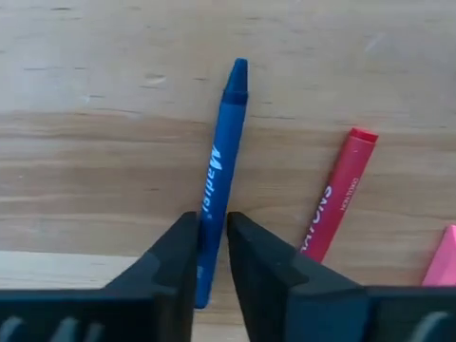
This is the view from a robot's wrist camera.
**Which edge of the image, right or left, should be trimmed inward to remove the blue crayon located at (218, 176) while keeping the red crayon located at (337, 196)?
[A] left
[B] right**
[A] left

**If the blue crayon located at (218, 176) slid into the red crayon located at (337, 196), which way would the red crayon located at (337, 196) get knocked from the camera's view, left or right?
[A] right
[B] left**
[A] right

